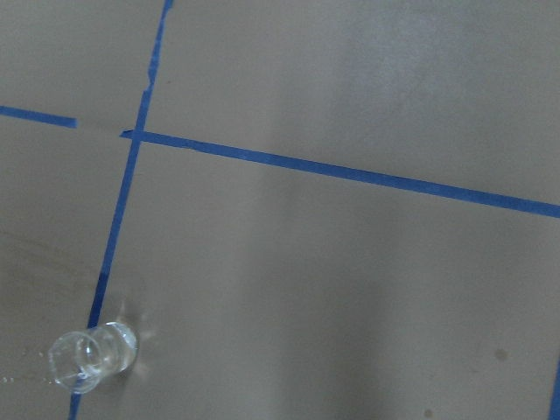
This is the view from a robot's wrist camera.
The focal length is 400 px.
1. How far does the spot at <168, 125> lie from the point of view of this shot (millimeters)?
395 millimeters
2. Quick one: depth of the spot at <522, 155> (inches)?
13.1 inches
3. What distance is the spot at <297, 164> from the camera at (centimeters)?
36.8 centimeters
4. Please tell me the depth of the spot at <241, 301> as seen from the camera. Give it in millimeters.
367 millimeters
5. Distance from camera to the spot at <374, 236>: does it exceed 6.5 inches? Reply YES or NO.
YES
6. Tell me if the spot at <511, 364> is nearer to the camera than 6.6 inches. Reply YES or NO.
NO
